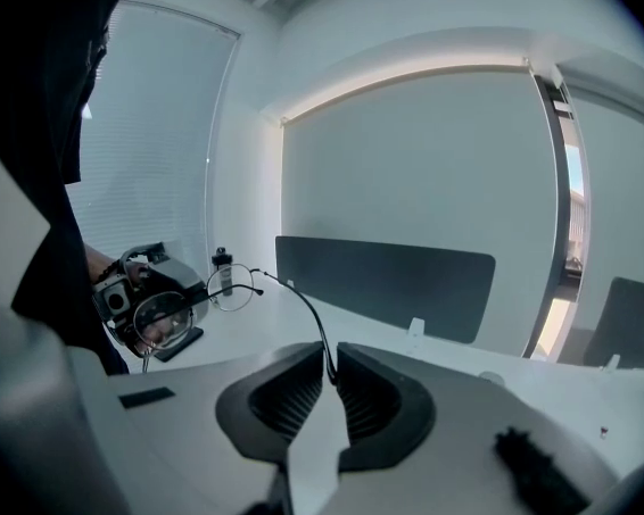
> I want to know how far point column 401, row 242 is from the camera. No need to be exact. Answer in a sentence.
From the lens, point column 401, row 242 is about 577 millimeters away.
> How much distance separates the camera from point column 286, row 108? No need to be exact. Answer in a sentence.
Relative to the camera, point column 286, row 108 sits at a depth of 794 millimeters.
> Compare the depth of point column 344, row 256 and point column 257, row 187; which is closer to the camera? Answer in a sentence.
Weighing point column 344, row 256 against point column 257, row 187 for camera distance, the nearer is point column 344, row 256.
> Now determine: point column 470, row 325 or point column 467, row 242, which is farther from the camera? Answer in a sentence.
Of the pair point column 470, row 325 and point column 467, row 242, the one farther out is point column 467, row 242.
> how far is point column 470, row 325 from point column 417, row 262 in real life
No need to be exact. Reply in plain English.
Straight-line distance, point column 417, row 262 to point column 470, row 325: 208 millimeters.
